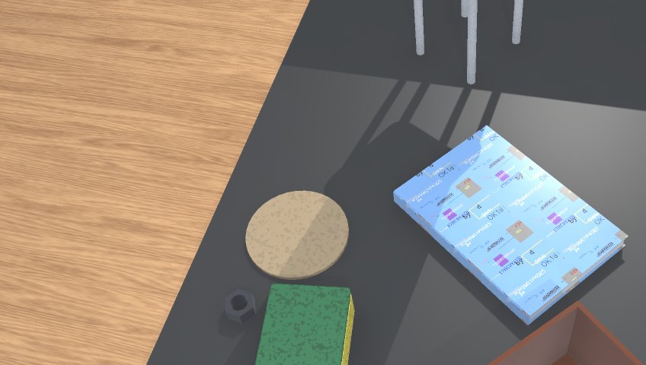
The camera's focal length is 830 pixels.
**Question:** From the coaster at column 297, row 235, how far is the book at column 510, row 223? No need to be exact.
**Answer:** 20 cm

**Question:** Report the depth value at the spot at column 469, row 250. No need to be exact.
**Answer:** 76 cm

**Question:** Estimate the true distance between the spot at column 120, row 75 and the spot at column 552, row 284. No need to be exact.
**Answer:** 159 cm

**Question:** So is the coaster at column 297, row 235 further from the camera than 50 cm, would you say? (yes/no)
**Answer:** yes

